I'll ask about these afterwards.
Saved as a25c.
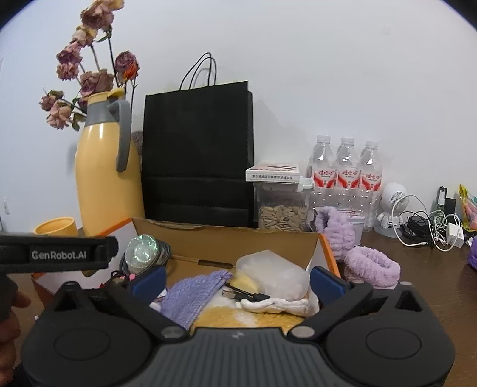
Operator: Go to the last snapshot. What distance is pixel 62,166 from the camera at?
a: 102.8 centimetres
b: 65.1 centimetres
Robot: b: 65.1 centimetres
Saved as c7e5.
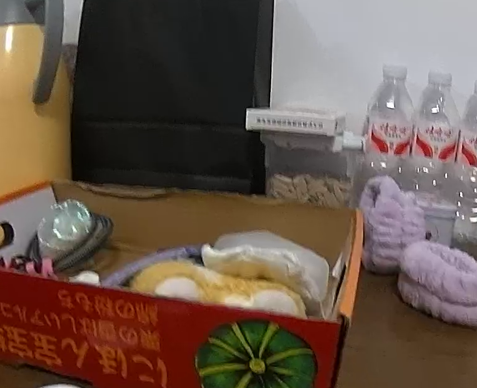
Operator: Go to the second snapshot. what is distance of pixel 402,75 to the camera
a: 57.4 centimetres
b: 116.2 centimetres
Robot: a: 57.4 centimetres
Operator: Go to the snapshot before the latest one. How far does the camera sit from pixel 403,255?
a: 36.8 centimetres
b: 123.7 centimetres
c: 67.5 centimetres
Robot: a: 36.8 centimetres
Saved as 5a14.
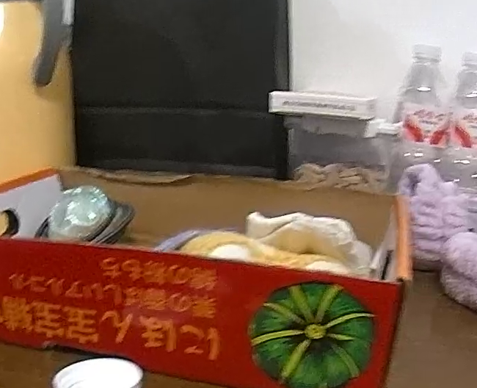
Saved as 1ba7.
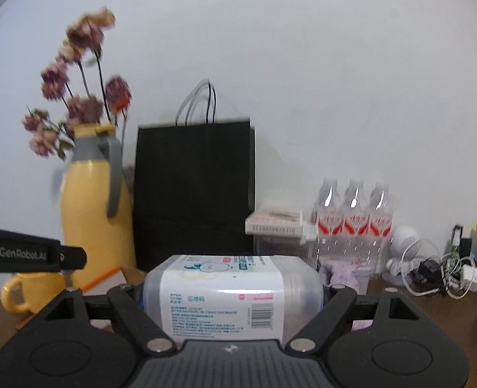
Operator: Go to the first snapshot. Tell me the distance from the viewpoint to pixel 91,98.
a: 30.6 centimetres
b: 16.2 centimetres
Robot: a: 30.6 centimetres
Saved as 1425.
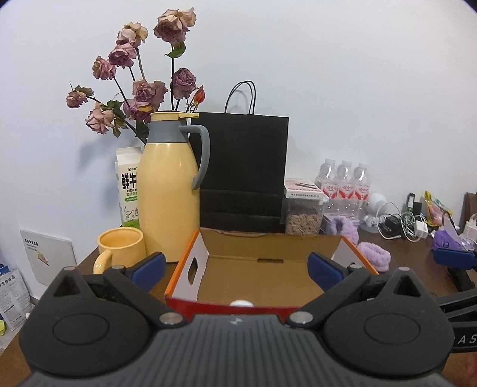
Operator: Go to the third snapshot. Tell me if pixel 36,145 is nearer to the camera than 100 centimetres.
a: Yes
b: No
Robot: a: Yes
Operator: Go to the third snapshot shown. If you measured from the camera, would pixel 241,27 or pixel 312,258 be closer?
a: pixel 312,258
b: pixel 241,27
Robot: a: pixel 312,258
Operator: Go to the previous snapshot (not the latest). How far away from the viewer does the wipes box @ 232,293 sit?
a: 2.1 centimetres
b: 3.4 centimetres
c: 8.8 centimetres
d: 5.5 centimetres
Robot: c: 8.8 centimetres
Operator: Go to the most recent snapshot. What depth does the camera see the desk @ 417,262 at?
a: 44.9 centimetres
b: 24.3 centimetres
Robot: a: 44.9 centimetres
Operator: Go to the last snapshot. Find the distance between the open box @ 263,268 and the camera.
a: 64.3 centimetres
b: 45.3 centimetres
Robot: b: 45.3 centimetres
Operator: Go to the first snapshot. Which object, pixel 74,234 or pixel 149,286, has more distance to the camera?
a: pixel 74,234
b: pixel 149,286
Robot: a: pixel 74,234
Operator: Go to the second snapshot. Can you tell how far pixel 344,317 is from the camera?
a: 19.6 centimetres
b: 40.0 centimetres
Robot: a: 19.6 centimetres
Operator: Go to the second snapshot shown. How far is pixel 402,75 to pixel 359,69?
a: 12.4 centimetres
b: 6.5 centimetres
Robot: b: 6.5 centimetres
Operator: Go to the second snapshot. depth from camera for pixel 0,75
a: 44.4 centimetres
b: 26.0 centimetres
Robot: a: 44.4 centimetres
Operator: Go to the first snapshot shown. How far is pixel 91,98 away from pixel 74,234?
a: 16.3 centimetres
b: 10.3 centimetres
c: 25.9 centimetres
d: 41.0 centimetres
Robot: c: 25.9 centimetres
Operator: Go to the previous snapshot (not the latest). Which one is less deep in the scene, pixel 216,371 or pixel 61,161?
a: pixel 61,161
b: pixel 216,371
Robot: b: pixel 216,371
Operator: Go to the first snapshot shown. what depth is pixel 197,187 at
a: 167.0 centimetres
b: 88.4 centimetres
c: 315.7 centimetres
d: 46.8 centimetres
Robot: d: 46.8 centimetres
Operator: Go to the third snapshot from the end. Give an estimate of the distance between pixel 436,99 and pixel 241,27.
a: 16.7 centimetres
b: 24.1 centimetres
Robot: b: 24.1 centimetres
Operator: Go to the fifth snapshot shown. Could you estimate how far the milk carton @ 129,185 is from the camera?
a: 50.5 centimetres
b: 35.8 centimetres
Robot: a: 50.5 centimetres
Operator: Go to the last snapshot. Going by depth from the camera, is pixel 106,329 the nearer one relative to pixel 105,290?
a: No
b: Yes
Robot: b: Yes
